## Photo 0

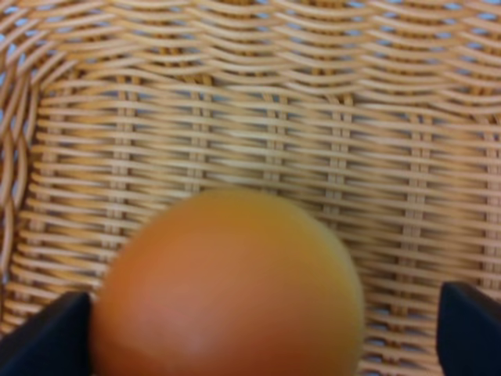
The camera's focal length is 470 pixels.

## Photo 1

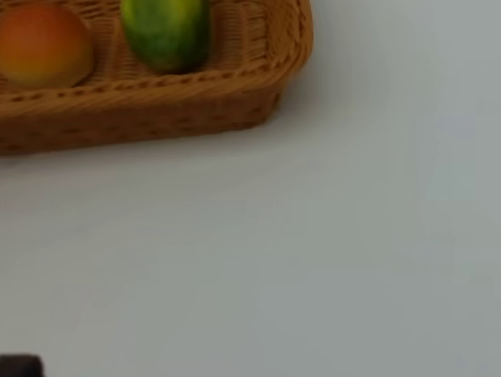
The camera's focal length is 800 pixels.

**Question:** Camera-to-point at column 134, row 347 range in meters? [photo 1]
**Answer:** ~0.445 m.

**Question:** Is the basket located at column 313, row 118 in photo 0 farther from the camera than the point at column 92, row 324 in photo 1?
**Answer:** No.

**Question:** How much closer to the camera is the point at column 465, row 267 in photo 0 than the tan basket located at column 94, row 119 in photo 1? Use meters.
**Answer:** 0.354 m.

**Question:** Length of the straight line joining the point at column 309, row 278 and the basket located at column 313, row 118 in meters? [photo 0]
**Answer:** ~0.076 m.

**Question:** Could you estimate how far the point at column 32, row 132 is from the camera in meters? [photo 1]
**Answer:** ~0.534 m.

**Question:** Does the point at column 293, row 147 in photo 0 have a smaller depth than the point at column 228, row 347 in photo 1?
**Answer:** Yes.

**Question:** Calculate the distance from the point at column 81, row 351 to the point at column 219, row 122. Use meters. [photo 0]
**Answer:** ~0.093 m.

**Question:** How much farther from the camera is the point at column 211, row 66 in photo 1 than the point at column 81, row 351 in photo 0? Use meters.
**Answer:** 0.480 m.

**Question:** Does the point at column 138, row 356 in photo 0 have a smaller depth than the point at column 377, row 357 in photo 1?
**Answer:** Yes.

